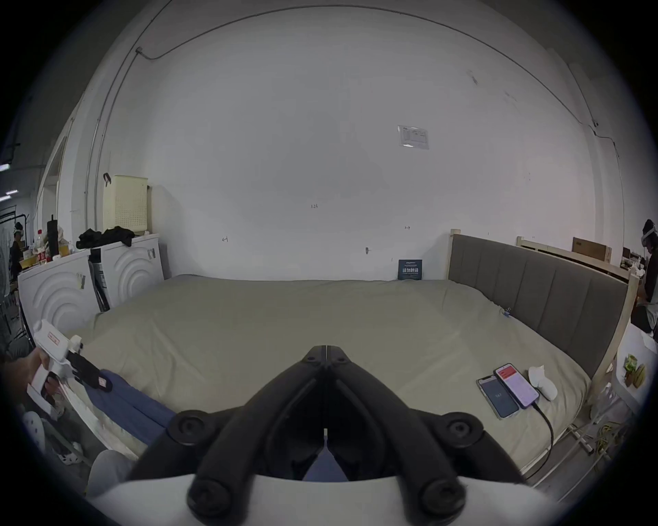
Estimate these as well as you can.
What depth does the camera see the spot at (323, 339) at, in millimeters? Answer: 598 mm
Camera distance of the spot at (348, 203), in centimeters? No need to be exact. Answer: 118 cm
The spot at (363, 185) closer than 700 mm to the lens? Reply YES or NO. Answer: NO
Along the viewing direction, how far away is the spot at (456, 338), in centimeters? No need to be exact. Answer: 53 cm
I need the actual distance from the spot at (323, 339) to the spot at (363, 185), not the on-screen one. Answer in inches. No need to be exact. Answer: 37 in
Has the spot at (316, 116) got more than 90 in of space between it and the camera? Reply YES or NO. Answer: NO
